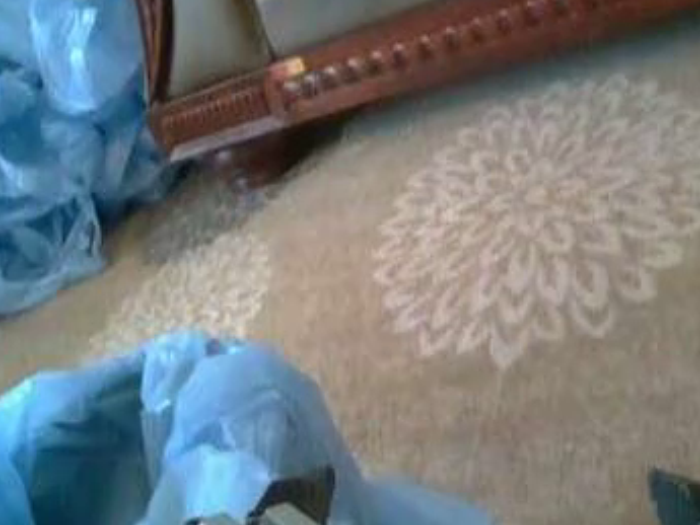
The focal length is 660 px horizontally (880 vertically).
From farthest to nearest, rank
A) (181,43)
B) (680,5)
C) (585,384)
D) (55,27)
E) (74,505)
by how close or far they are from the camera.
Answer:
(55,27) → (181,43) → (680,5) → (585,384) → (74,505)

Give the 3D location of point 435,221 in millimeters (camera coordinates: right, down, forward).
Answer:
(118, -41, 889)

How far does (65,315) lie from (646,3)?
1.010 metres

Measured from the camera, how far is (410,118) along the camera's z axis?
1118 millimetres

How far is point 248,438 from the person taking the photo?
313 millimetres

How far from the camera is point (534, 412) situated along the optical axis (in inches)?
23.77

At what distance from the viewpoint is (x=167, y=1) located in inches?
42.24

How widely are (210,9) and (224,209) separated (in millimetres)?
279

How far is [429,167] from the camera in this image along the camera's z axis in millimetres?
988

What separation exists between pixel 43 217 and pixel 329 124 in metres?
0.543

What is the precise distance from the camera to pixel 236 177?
1.263 metres

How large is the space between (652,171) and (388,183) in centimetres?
40.2

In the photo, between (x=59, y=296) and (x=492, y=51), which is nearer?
(x=492, y=51)

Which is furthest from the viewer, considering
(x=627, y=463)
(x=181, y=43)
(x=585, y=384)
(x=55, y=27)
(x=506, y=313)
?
(x=55, y=27)

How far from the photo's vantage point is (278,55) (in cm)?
105.8

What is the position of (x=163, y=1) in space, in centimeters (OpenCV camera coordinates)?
(-27.9, -30.1, 107.2)

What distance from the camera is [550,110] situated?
3.070 ft

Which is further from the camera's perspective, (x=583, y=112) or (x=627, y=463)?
(x=583, y=112)

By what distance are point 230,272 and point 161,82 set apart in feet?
0.931

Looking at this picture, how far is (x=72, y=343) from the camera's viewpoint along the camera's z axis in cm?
114.4

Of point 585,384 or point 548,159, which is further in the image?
point 548,159

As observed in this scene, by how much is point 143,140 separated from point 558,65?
79.6 centimetres

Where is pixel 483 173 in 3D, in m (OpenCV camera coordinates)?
(0.189, -0.093, 0.909)
